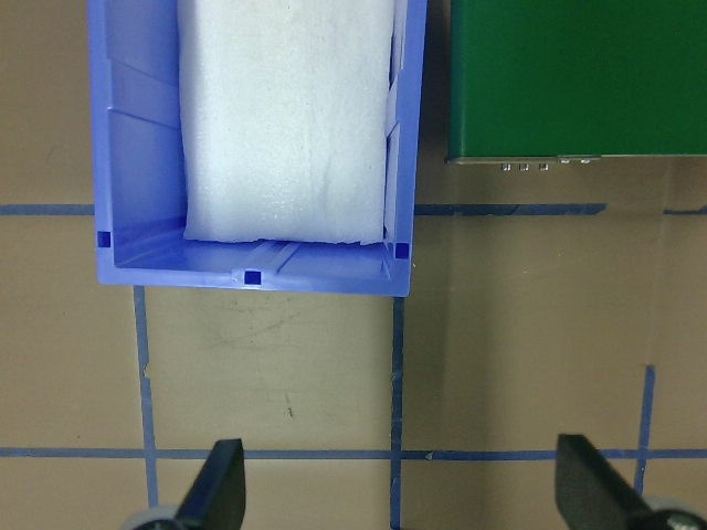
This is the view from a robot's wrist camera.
**how far away is point [287, 248] from the white foam liner at [286, 122]
Round it.**
About 10 cm

**Of the two, the white foam liner at [286, 122] and point [107, 272], which one is farther back?**
The white foam liner at [286, 122]

**the depth at point [287, 248]? Round it.**
About 42 cm

